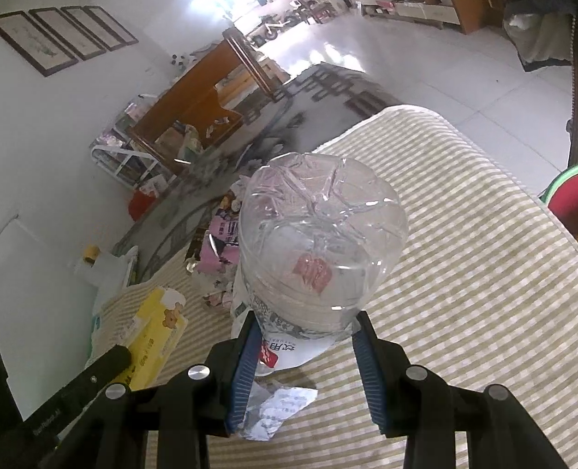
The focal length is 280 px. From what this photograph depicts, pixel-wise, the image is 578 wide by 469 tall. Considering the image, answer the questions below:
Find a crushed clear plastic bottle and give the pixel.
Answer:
(319, 239)

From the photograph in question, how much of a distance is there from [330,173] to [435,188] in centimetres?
19.6

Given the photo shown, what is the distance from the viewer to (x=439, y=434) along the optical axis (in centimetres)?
4.6

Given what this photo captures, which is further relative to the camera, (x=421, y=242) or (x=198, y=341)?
(x=198, y=341)

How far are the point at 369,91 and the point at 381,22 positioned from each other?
3.181 m

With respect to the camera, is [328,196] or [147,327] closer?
[328,196]

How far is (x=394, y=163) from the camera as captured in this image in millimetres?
299

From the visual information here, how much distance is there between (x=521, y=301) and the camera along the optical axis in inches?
6.01

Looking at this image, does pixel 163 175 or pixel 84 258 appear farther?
pixel 163 175

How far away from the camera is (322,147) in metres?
0.392

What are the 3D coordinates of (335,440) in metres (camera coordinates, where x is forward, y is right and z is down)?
(0.184, 0.035, 0.167)

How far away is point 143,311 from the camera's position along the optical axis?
0.207m

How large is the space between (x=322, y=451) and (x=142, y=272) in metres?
0.542

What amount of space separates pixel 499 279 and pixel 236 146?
1.828 feet

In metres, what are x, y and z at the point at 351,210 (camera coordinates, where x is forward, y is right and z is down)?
(0.096, 0.022, -0.008)

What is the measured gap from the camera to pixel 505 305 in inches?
6.32

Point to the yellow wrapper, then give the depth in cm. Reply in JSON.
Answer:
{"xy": [158, 336], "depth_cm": 19.0}

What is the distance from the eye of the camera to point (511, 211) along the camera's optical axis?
18.9cm

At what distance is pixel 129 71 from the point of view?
1.719 metres
